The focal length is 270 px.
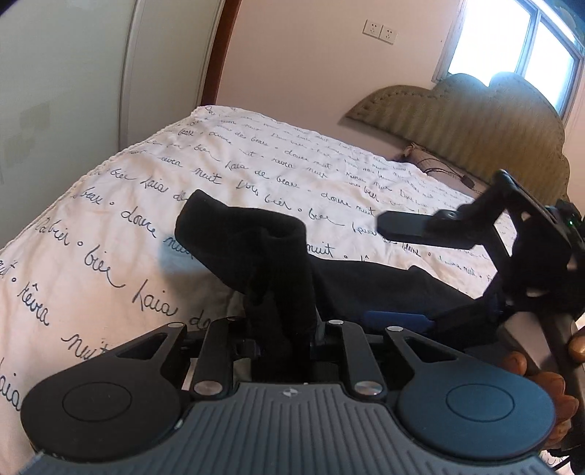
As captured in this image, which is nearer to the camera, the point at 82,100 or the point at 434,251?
the point at 434,251

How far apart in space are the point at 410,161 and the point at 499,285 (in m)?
1.275

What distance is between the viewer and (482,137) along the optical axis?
120.5 cm

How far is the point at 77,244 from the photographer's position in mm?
189

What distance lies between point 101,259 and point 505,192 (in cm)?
28.0

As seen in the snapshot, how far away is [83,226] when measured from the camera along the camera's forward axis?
20.5 centimetres

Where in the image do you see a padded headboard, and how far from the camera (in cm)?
(475, 121), 116.3 cm

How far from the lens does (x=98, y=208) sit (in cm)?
23.0

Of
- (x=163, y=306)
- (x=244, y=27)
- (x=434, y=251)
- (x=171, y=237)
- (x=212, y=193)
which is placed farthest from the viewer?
(x=244, y=27)

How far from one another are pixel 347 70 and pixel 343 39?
0.185 m

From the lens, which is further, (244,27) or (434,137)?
(434,137)

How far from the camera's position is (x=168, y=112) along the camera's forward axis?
3.297 ft

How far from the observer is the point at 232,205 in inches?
12.40

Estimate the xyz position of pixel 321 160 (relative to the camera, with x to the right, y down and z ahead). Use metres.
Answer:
(0.069, -0.174, 0.527)

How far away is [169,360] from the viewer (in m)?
0.073

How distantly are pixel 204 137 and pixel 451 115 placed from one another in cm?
140.1

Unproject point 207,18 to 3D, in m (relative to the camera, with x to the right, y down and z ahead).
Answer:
(-0.382, -1.090, 0.921)

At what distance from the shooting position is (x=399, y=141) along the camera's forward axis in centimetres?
137.1

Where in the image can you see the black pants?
(369,289)
